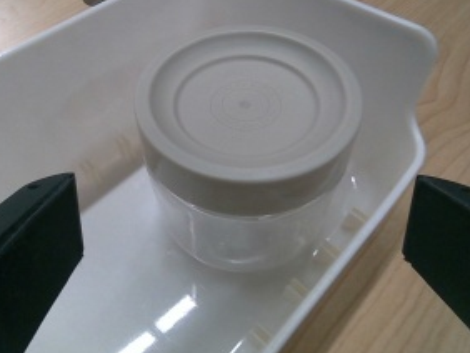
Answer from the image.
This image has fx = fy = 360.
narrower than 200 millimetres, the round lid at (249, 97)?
Yes.
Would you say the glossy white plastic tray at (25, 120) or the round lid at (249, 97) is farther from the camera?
The glossy white plastic tray.
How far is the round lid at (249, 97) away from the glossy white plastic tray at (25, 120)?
10.2 centimetres.
